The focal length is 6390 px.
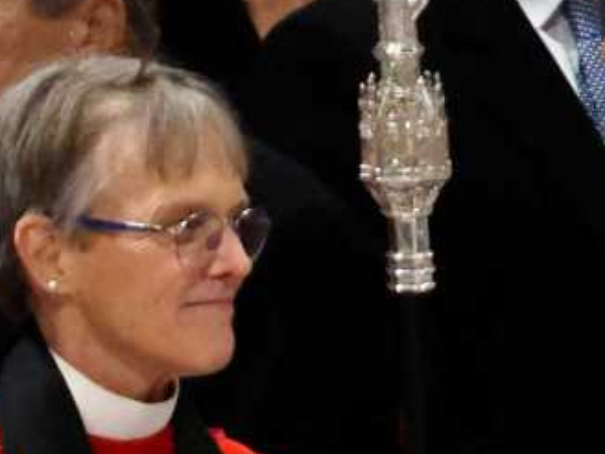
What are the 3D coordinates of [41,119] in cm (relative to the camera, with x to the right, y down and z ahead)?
(-34, -14, 832)

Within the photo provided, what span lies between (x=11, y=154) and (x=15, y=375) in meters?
0.29

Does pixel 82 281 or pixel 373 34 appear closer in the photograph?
pixel 82 281

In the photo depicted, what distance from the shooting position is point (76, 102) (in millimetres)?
8316

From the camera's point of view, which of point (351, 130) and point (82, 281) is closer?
point (82, 281)

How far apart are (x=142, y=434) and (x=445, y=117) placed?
48.4 inches

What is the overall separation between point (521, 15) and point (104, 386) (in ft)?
8.04

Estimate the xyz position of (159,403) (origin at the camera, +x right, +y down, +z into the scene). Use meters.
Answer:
(-0.19, 0.23, 8.36)

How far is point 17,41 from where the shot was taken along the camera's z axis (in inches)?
400

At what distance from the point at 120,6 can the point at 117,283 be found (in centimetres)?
195

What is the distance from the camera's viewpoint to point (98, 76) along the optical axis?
27.6 ft

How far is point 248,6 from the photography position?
12134mm

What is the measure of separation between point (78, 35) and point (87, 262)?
192 cm

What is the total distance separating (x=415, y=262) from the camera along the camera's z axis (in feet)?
29.1

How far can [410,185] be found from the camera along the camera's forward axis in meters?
8.94

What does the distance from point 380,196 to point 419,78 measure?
18 cm

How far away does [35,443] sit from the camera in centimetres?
811

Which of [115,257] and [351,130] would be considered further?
[351,130]

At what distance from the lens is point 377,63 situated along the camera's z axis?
10.5 meters

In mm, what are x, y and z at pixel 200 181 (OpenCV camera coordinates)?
(-134, -59, 8338)

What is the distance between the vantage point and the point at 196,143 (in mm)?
8369
